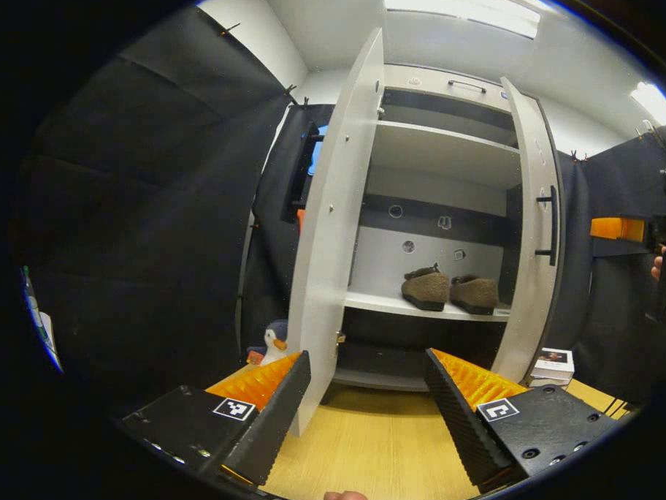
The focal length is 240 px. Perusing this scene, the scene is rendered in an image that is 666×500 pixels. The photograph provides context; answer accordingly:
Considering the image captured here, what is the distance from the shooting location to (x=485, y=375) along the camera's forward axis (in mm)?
89

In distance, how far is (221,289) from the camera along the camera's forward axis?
0.888 m

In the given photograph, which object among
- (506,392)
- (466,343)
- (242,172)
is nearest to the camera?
(506,392)

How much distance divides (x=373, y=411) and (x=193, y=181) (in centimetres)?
94.9

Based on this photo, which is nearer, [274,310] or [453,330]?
[453,330]

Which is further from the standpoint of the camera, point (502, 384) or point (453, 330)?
point (453, 330)

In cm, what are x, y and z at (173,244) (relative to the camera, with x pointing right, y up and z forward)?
(-53.8, 2.1, 65.0)

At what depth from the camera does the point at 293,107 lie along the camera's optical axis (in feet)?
3.508

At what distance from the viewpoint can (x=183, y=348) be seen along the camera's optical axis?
2.276ft

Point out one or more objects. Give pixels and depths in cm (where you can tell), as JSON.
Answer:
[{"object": "higher shelf", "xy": [443, 142], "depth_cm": 44.8}, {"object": "wooden floor", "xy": [377, 445]}, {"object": "penguin toy", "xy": [272, 339], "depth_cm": 57.4}]

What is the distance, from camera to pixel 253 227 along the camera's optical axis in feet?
3.274

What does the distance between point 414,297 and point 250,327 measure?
2.898 ft

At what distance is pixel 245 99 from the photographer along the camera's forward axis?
0.733 m

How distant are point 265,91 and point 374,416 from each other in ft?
4.650

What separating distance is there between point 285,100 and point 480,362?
60.89 inches

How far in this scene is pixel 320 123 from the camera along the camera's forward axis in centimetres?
103.2

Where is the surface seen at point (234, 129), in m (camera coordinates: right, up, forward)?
(-0.417, 0.542, 0.766)

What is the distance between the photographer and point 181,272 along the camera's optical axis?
0.691 metres
